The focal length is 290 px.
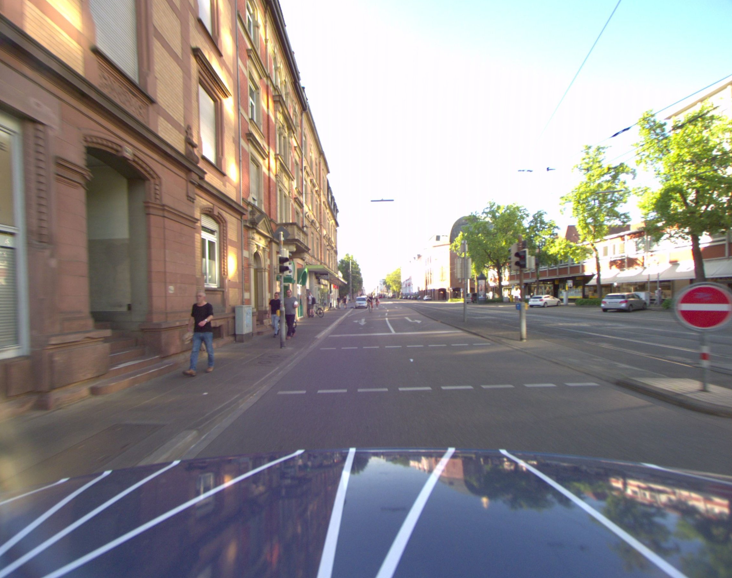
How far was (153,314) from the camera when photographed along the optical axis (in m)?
5.90

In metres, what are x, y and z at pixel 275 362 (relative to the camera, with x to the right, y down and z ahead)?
(-2.49, 2.00, 7.72)

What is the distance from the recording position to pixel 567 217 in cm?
3292

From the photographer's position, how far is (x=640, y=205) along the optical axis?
27.6 m

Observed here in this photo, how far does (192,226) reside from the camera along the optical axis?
7.16m

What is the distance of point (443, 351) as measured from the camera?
8.95 m

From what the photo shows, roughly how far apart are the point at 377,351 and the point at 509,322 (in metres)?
10.8

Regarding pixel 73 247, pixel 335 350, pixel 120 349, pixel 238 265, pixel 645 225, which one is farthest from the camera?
pixel 645 225

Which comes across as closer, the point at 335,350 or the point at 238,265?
the point at 335,350

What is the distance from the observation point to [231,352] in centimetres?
873

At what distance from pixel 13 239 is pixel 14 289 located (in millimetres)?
649

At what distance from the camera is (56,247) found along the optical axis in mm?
4001

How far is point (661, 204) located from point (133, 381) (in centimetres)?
3157

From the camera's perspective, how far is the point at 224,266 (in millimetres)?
9485

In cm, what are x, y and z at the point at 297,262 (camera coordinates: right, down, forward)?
(-461, -174, 1919)

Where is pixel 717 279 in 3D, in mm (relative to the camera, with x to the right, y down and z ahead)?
(32679, -802, 29128)

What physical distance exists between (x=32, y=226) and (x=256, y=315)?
9.38m

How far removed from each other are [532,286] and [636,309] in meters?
35.4

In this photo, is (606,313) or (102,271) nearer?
(102,271)

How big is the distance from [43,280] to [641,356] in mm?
12155

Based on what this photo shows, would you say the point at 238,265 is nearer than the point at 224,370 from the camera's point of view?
No

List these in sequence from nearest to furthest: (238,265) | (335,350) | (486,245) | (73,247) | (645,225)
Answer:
(73,247), (335,350), (238,265), (645,225), (486,245)

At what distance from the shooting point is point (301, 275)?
18913mm
